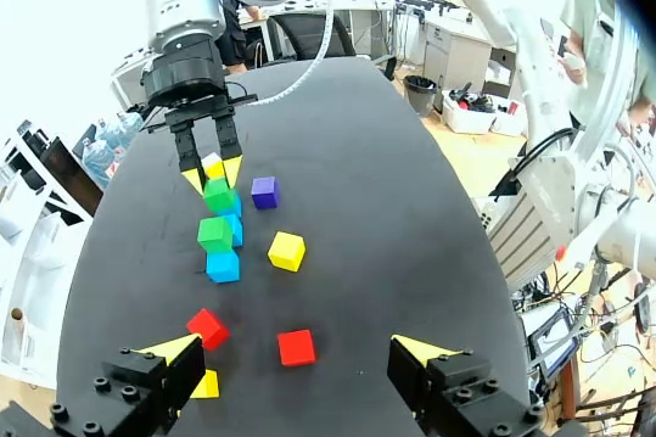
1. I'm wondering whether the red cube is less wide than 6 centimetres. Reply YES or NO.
YES.
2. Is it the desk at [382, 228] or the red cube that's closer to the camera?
The red cube.
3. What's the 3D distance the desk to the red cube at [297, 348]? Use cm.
About 18.1 centimetres.
